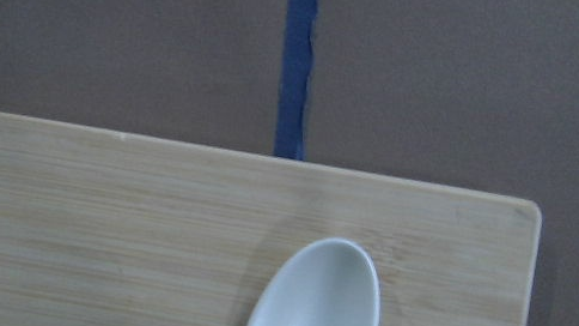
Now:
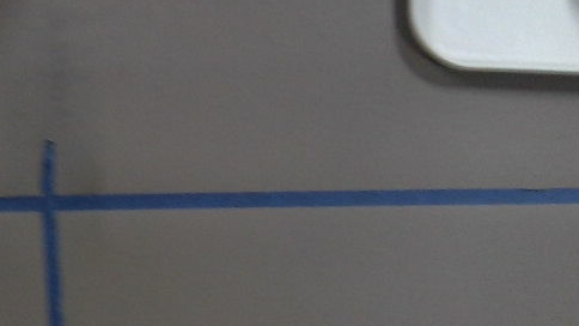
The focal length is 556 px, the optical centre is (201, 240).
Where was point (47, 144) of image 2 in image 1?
out of view
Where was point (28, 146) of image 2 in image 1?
out of view
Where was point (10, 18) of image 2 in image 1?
out of view
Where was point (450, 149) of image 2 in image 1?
out of view
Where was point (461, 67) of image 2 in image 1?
out of view
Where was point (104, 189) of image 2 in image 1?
out of view
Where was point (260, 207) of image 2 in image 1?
out of view
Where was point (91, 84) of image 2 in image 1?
out of view
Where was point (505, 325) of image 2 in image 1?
out of view
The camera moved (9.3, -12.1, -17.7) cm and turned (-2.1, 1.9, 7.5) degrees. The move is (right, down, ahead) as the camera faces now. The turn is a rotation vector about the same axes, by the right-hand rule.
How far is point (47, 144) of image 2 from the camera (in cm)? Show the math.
Same point in image 1: out of view, so can't triangulate
Depth by eye ~ 35.0 cm
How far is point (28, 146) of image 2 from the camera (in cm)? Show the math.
Same point in image 1: out of view, so can't triangulate
Depth by eye ~ 35.0 cm
